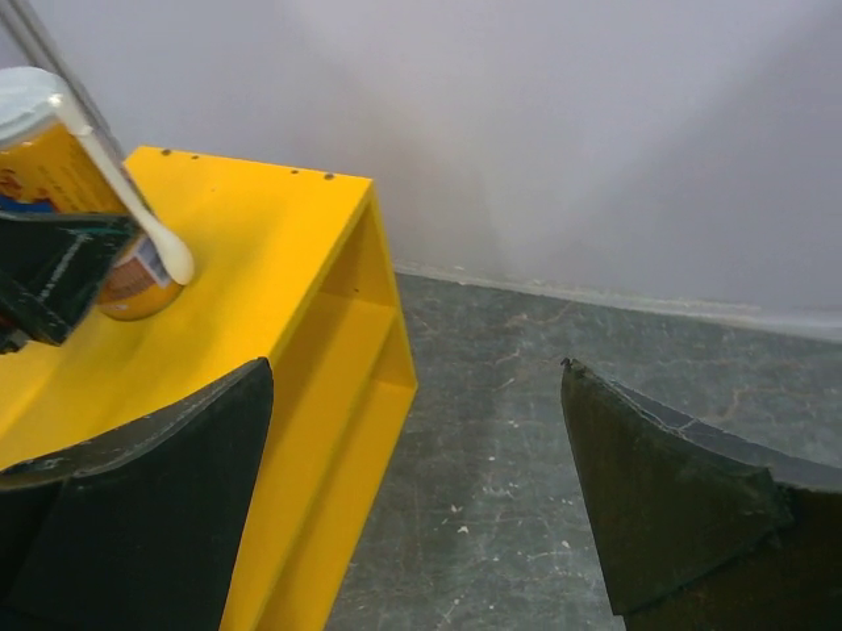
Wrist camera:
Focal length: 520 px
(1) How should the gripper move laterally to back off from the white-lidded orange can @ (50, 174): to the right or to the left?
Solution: Right.
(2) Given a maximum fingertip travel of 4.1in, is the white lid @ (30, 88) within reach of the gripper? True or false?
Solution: False.
